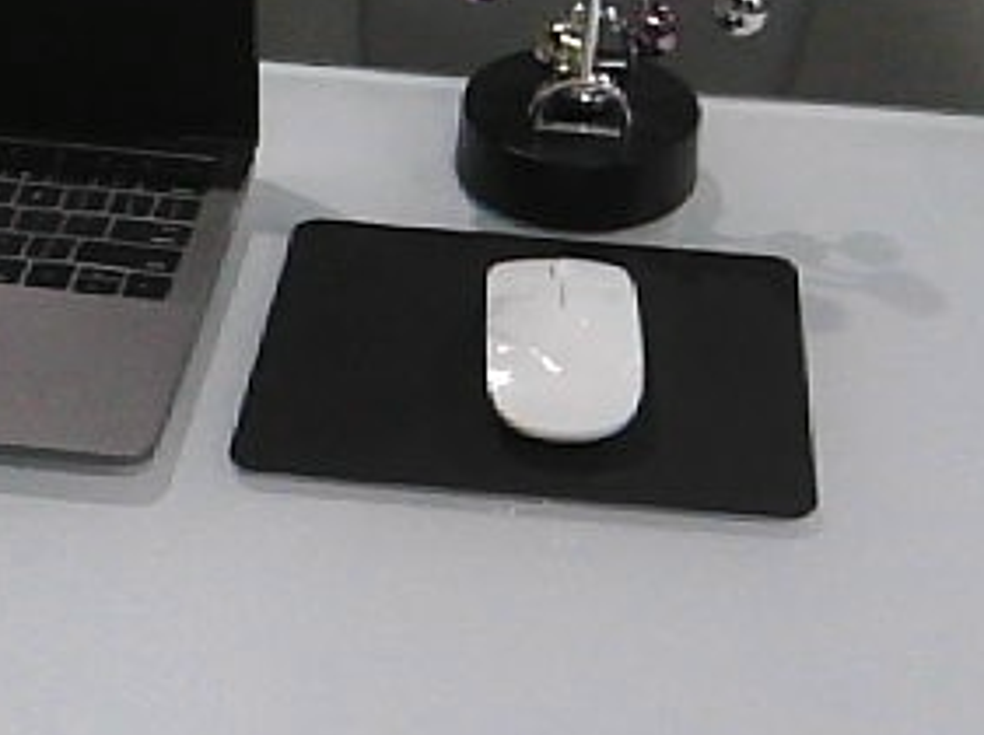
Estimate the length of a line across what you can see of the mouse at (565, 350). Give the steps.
Physical size ≈ 5.6 cm
Edge pixels: (488, 350), (642, 350)
Size in pixels = 642 - 488 = 154 px
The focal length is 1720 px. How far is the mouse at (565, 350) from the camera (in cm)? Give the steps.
Distance = focal length × physical size / size in pixels = 1720 × 5.6 / 154 = 62.5 cm
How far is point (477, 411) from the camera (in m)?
0.632
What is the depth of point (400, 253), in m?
0.707
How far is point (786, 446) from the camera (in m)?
0.626
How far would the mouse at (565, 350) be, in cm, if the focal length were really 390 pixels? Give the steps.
Distance = focal length × physical size / size in pixels = 390 × 5.6 / 154 = 14.2 cm
